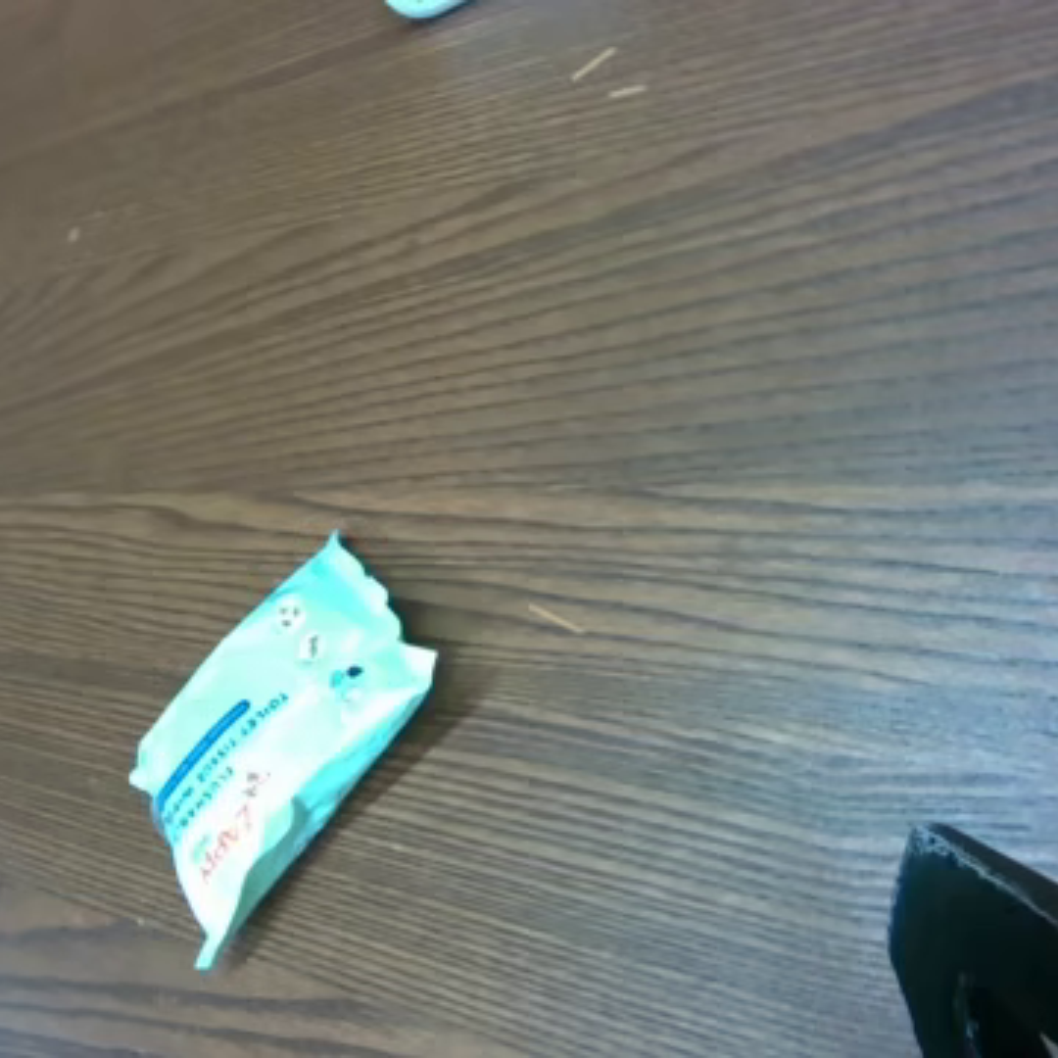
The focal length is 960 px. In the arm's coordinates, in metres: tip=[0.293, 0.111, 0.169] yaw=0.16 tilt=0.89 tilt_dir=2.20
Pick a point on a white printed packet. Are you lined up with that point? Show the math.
White printed packet: at (289, 715)
Going straight down, the gripper lands at: (771, 865)
Error right in the image ≈ -0.137 m
Error up in the image ≈ 0.043 m
Image right, in the arm's axes = (cos(yaw), sin(yaw)) = (cos(0.16), sin(0.16)) = (0.987, 0.159)
Image up, in the arm's axes = (-sin(yaw), cos(yaw)) = (-0.159, 0.987)
Move = error right × image right + error up × image up = -0.137 × (0.987, 0.159) + 0.043 × (-0.159, 0.987) = (-0.142, 0.021) m
Target = tip + move = (0.293, 0.111) + (-0.142, 0.021) = (0.151, 0.132) m
Length of the move = √((-0.142)² + 0.021²) = 0.144 m
Lined up (within 0.02 m)? 0.144 ≥ 0.02, so no
